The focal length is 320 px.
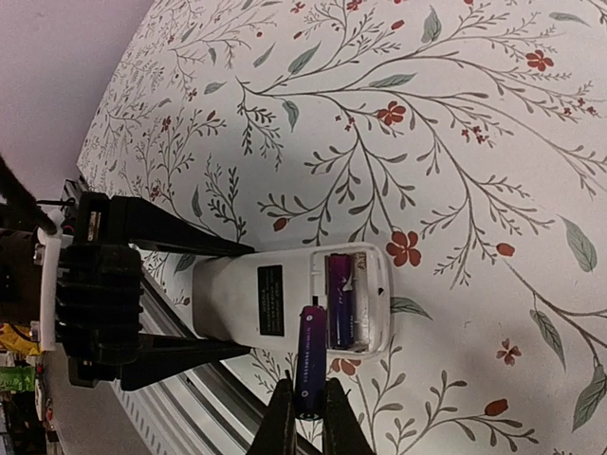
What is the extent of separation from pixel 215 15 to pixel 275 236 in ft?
0.936

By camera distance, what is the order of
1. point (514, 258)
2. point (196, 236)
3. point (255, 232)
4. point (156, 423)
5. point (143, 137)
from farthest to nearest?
point (143, 137)
point (156, 423)
point (255, 232)
point (196, 236)
point (514, 258)

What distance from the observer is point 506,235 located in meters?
0.123

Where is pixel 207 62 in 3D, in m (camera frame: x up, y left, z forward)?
(0.166, 0.099, 0.291)

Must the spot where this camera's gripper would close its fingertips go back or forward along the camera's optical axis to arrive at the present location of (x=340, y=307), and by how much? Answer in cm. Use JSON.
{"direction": "forward", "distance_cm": 5.4}

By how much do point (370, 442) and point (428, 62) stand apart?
20.6 cm

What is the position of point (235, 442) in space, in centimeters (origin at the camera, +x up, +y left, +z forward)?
(-14.8, 4.7, 18.4)

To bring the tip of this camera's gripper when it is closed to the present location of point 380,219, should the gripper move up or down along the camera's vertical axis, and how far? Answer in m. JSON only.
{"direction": "up", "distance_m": 0.055}

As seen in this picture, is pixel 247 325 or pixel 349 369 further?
pixel 247 325

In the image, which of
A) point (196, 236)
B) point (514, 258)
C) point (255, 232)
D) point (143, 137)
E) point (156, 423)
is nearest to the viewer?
point (514, 258)

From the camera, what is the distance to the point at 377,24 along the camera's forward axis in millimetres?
181

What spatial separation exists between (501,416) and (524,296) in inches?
2.15

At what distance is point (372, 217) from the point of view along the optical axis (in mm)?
162

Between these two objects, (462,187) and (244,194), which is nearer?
(462,187)

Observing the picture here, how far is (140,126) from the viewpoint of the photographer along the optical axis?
351 mm

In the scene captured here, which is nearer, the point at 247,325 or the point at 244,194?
the point at 247,325

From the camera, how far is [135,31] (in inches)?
21.27

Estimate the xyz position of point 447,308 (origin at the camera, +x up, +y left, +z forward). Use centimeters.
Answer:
(-3.7, -6.4, 13.2)

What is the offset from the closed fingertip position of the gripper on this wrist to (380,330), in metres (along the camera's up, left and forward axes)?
(0.003, -0.034, 0.050)

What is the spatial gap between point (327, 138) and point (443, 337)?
0.414 feet

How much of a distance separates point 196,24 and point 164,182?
8.44 inches

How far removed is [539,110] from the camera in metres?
0.119

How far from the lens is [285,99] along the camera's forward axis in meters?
0.213

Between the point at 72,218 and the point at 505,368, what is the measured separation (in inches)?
22.92

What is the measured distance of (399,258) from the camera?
0.150m

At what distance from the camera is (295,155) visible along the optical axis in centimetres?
19.8

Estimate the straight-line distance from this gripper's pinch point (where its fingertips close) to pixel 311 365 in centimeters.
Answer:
0.9
